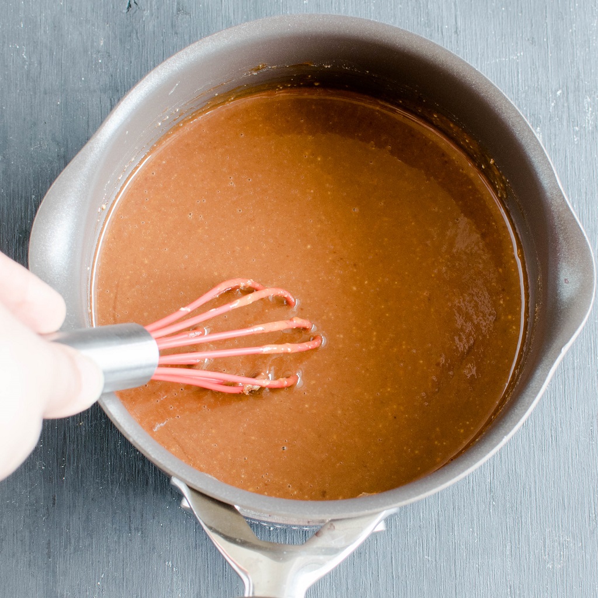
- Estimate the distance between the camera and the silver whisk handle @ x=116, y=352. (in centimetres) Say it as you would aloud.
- Twenty-seven centimetres.
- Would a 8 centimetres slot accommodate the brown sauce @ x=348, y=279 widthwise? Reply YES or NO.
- NO.
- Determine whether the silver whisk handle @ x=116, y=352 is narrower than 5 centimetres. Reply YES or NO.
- YES.
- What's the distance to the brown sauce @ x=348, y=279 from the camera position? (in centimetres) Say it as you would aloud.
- Thirty-four centimetres.
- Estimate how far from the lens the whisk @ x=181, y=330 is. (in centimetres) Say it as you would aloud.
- Thirty-three centimetres.
